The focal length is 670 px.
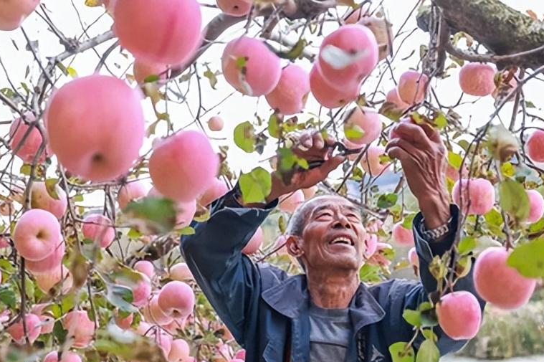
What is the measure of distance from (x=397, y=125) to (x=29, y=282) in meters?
0.57

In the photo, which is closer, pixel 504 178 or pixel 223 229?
pixel 504 178

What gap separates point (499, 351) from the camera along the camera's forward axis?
12.4 ft

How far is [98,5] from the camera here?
91 cm

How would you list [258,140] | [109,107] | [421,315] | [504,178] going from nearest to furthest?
[109,107], [504,178], [421,315], [258,140]

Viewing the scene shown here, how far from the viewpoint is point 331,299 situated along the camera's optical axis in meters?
1.26

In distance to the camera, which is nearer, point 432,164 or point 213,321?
point 432,164

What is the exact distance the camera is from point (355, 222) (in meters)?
1.27

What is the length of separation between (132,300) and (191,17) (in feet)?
1.02

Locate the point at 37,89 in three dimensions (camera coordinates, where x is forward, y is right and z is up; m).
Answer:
(0.67, -0.23, 0.09)

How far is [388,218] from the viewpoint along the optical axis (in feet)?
4.42

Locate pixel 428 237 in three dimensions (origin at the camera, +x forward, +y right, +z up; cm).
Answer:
(89, 21, -8)

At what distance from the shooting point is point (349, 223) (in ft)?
4.14

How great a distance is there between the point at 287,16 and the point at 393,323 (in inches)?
25.3

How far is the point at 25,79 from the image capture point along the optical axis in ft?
3.78

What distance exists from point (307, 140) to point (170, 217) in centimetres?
36

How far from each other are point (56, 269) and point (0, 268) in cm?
24

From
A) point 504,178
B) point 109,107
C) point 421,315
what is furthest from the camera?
point 421,315

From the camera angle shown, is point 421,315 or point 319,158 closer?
point 421,315

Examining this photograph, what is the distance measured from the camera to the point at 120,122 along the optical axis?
0.39 metres

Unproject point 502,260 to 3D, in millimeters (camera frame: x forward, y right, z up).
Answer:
(523, 183, -63)

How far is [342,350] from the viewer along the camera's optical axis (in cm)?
117

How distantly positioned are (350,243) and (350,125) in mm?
621
